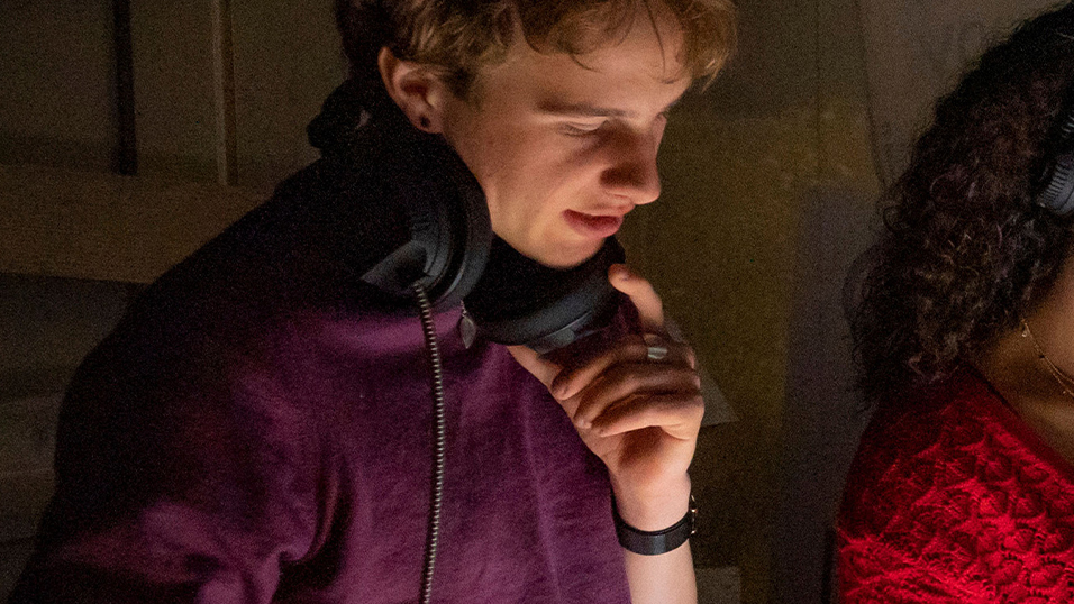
From this vantage point, how far off is the black over-ear headphone on head at column 439, row 229 (meters)? Digits only. Answer: 1.13
Along the optical axis, what's the offset from the spot at pixel column 591, row 180 to the spot at pixel column 867, row 543 (meters)? Digits only. Answer: 0.21
the spot at pixel column 566, row 268 further than 0.8 meters from cam
Write 1 for yes and 0 for no. Answer: 1
If I drew a straight line from the spot at pixel column 591, row 180 to the black over-ear headphone on head at column 439, row 229, how long would it be (meters)? Digits only. Answer: 0.10
How far back from the lens is the spot at pixel column 470, row 325 (meters)? Digits only. Answer: 1.21
How far apart are the spot at pixel column 867, row 543 and the spot at pixel column 566, row 268 in real space, point to point (meters)? Digits only. Answer: 0.32
